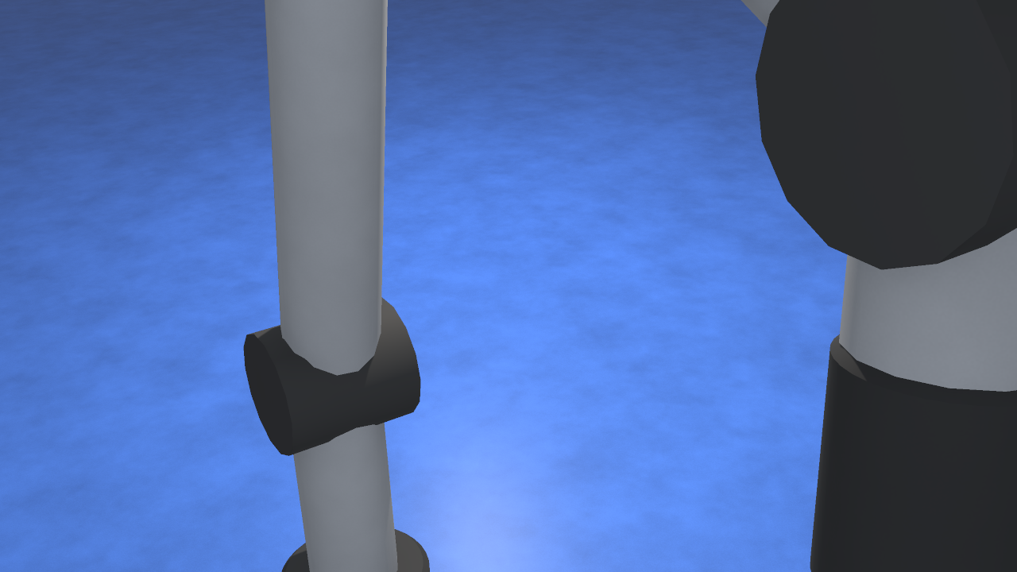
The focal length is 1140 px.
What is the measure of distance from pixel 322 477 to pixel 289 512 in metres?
0.19

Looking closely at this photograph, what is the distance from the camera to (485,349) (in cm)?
107.0

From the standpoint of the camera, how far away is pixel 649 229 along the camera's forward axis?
130.6cm

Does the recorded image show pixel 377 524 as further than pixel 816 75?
Yes

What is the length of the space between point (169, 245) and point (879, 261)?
114.4cm

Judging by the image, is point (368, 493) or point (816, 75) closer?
point (816, 75)

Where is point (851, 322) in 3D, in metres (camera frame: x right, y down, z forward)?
(0.088, 0.009, 0.294)

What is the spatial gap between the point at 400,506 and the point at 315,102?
410 millimetres

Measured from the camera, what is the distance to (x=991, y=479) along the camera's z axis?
0.907 ft

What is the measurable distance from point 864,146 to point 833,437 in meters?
0.08

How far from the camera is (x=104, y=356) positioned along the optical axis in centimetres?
108.2

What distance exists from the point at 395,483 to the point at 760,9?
2.133 feet

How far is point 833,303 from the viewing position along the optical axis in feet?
3.71

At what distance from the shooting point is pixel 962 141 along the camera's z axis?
0.787 ft

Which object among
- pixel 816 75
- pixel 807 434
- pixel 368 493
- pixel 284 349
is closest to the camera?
pixel 816 75

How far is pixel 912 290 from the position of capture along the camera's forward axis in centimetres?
27.3

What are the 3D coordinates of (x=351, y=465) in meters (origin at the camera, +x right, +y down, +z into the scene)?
(-0.094, 0.107, 0.680)

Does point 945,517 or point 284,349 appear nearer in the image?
point 945,517

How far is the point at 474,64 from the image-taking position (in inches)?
76.44

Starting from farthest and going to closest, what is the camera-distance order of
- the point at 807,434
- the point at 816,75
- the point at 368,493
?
1. the point at 807,434
2. the point at 368,493
3. the point at 816,75

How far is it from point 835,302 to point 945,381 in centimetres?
88.7

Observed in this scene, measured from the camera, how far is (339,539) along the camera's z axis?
2.306ft

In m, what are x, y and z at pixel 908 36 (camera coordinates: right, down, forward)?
(0.086, -0.054, 0.245)
